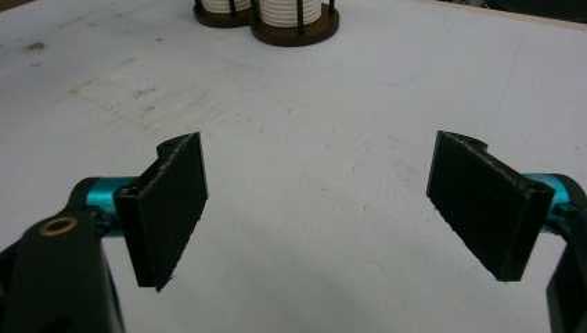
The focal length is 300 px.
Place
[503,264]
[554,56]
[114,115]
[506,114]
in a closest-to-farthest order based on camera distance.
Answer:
[503,264]
[506,114]
[114,115]
[554,56]

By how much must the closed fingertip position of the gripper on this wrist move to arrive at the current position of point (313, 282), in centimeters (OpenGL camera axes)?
(0.2, -5.5, -4.6)

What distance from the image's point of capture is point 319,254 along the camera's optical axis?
16.9 cm

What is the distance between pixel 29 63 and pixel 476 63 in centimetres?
48.5

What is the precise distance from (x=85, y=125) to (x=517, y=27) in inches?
17.79

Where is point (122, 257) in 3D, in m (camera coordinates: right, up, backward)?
(-0.099, -0.053, -0.174)

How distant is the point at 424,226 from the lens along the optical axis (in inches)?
6.94

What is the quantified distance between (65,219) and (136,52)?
34.0 cm

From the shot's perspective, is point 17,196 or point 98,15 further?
point 98,15

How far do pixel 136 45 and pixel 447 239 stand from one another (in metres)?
0.383

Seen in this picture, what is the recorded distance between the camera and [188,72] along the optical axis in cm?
30.8

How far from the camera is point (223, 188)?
0.671 ft

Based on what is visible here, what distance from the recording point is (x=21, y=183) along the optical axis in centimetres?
21.9

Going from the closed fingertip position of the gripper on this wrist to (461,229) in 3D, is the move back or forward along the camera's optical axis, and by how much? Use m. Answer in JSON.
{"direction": "back", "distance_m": 0.021}

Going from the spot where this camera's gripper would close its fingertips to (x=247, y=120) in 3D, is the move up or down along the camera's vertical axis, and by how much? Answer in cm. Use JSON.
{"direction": "up", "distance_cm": 4.5}

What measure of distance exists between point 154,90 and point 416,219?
0.843ft

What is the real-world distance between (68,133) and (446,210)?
289 millimetres

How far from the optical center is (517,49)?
301mm

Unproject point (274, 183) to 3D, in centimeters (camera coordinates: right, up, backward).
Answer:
(-1.2, -1.2, -20.4)

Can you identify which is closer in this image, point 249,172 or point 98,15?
point 249,172

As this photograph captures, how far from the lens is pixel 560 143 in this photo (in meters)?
0.213

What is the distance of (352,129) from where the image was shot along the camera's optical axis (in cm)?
23.6

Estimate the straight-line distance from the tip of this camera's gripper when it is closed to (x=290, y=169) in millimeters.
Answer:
100

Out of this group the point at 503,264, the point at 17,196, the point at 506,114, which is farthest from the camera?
the point at 506,114

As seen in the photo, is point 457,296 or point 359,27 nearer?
point 457,296

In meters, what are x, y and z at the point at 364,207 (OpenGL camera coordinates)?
(0.045, -0.026, -0.187)

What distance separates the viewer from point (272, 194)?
198 millimetres
